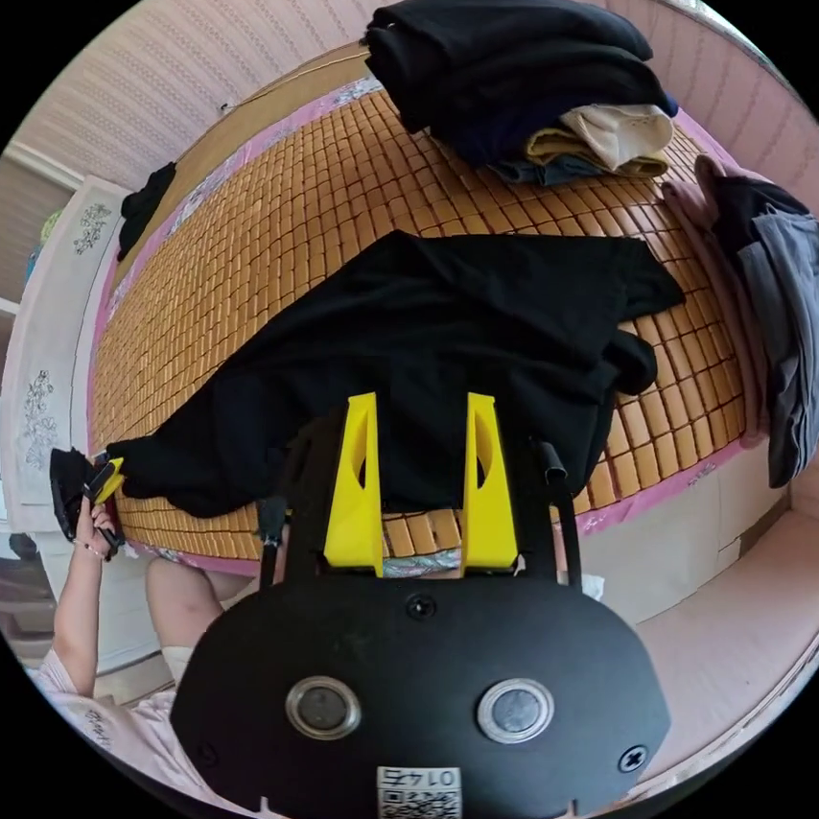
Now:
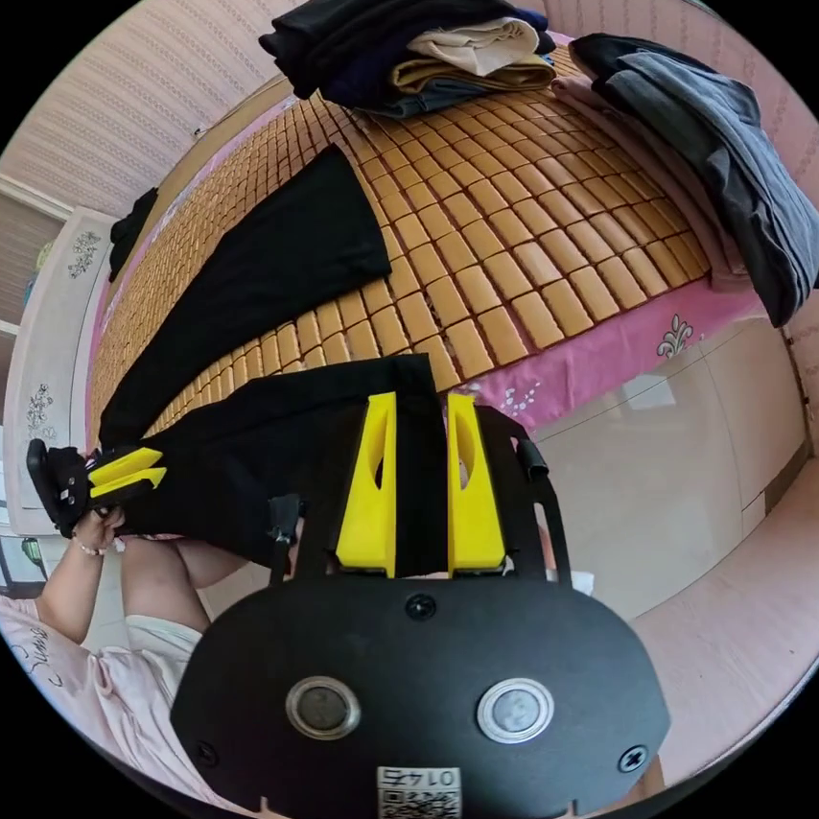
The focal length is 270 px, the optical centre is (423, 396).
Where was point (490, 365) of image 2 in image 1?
[588, 509]
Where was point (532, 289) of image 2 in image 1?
[628, 449]
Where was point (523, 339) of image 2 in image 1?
[614, 489]
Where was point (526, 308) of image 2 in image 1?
[622, 466]
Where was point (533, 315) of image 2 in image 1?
[625, 473]
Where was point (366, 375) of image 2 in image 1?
hidden
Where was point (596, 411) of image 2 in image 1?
hidden
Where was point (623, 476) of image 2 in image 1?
hidden
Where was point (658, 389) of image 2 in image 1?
hidden
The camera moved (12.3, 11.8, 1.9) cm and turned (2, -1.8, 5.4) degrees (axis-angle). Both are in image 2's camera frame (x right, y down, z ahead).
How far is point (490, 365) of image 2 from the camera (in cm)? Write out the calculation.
In image 1: (588, 509)
Lens distortion: too large to triangulate
Estimated depth ≈ 18.4 cm
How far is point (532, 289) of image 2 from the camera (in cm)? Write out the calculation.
In image 1: (628, 449)
Lens distortion: too large to triangulate
Estimated depth ≈ 18.2 cm
